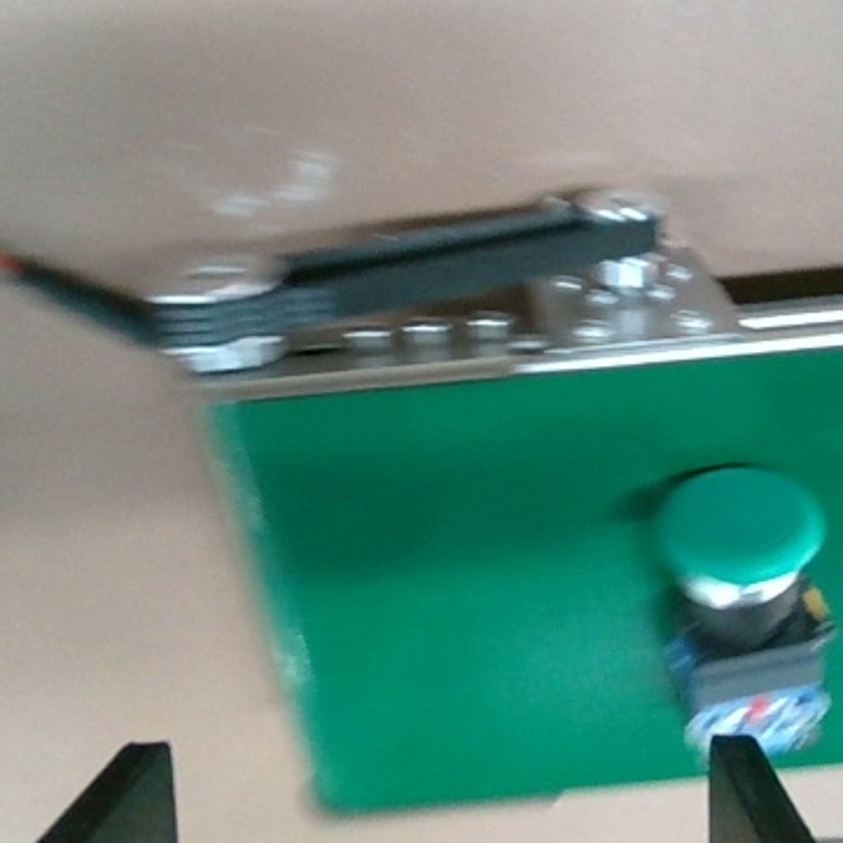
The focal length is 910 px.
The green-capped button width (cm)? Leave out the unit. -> 2.9
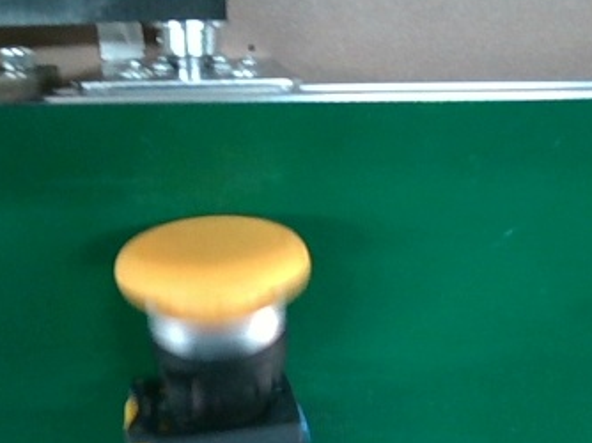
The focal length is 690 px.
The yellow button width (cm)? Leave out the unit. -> 3.7
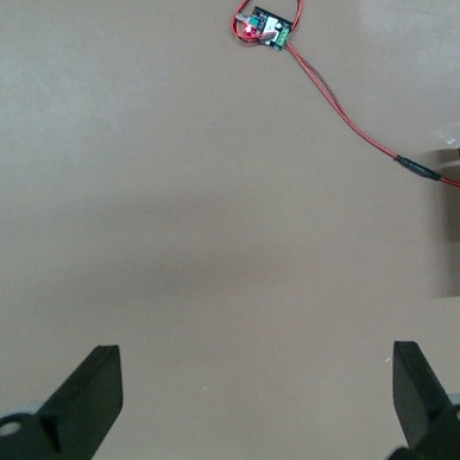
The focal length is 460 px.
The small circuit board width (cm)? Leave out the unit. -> 4.9
